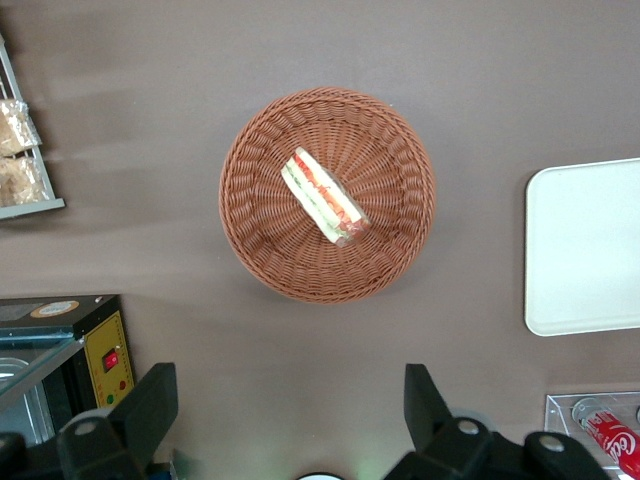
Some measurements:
In the tool frame, what is the left/right and up/down move toward the round reddish-brown basket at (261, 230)? A rough figure will do.
77 millimetres left / 4 millimetres up
Along the gripper's forward direction, how far do the fingertips have left to the round reddish-brown basket? A rough figure will do.
~425 millimetres
